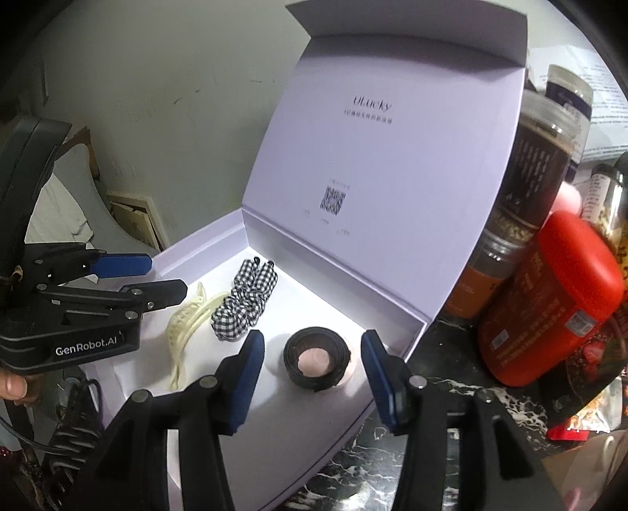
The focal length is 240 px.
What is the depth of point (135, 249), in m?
0.668
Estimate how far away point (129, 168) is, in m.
0.557
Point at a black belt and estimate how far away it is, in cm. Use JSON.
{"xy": [310, 337], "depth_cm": 15.8}
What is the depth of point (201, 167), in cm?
45.1
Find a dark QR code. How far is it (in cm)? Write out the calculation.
Location: (332, 201)
Endpoints: (328, 212), (337, 189)
Size in the image = √((337 − 328)² + (212 − 189)²) = 25 px
Physical size ≈ 2.0 cm
Depth = focal length × physical size / size in the image = 240 × 2.0 / 25 = 19.2 cm
